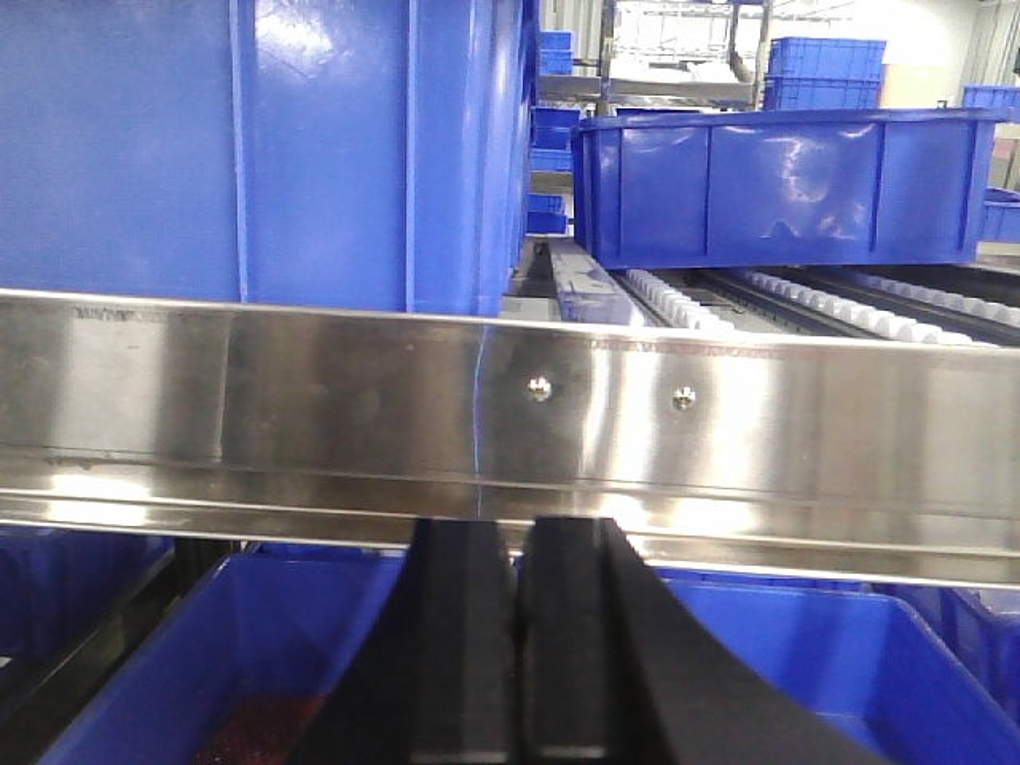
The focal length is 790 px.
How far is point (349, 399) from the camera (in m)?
0.313
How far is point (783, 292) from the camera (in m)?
0.807
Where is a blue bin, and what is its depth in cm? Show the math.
Location: (756, 187)
Endpoints: (575, 192), (985, 184)
Span in the image = √((985 - 575)² + (192 - 184)²) = 410 px
Actual span ≈ 45.4 cm
Depth = focal length × actual span / span in the image = 790 × 45.4 / 410 = 87.5 cm
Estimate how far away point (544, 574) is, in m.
0.098
